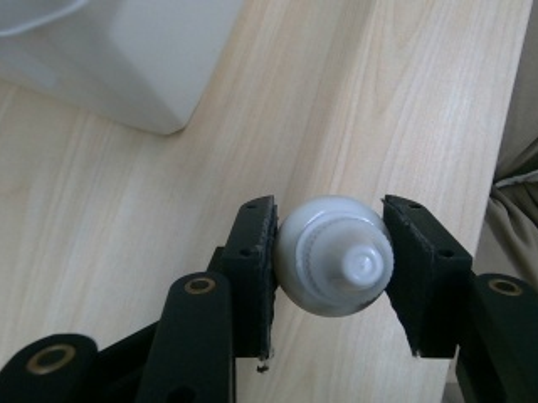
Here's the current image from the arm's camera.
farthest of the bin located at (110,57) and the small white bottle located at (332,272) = bin
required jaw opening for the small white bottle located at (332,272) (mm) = 28
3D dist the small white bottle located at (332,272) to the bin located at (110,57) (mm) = 93
